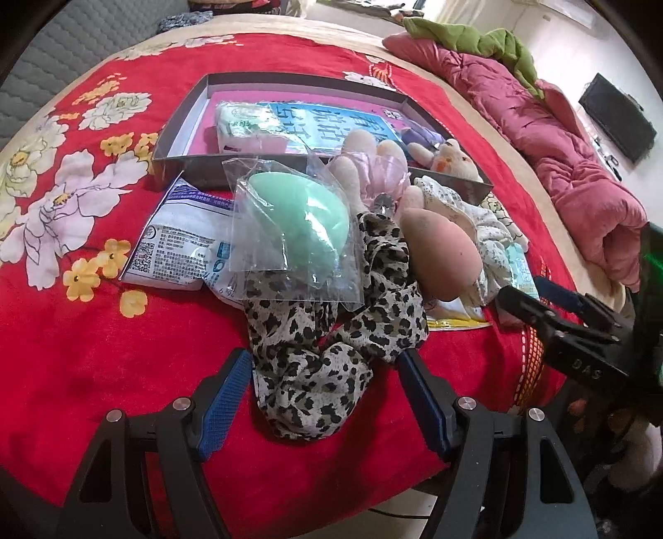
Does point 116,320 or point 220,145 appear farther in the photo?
point 220,145

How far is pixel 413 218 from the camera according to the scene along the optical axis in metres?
0.131

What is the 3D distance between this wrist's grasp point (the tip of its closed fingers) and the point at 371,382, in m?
0.030

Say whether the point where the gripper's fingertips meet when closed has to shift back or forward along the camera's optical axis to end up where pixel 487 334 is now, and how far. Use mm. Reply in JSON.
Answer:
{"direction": "forward", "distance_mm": 37}

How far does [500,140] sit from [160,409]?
2.775ft

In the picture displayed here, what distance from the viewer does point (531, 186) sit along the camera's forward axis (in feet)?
1.362

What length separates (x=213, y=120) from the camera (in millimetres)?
207

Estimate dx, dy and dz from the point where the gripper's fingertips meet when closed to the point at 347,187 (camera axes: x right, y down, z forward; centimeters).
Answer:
(1.2, -9.0, 0.7)

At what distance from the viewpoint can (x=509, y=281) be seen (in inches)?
6.58

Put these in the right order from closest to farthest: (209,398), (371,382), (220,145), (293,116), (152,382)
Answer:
(209,398), (152,382), (371,382), (220,145), (293,116)

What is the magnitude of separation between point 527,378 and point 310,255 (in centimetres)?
21.2

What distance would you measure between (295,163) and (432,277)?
0.360 ft

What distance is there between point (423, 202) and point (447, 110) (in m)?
0.467

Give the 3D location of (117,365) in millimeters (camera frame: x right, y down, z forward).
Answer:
(-108, 42, 94)

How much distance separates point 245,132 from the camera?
6.34 inches

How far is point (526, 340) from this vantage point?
17.4cm

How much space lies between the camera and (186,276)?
4.52 inches

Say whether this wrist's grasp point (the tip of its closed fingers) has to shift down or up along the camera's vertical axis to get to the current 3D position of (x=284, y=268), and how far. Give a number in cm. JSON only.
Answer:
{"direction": "up", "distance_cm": 4.1}

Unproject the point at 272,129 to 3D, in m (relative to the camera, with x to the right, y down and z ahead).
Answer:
(-0.042, -0.121, 0.170)

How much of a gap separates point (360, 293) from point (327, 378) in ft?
0.129

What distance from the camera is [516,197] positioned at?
1.008ft

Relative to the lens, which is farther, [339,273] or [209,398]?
[339,273]

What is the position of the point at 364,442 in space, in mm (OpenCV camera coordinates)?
(20, 83, 116)

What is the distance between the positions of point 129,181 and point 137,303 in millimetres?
112

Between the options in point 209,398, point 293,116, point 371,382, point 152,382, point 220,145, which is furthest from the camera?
point 293,116

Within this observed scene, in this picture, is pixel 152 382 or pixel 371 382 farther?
pixel 371 382

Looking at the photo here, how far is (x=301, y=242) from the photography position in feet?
0.318
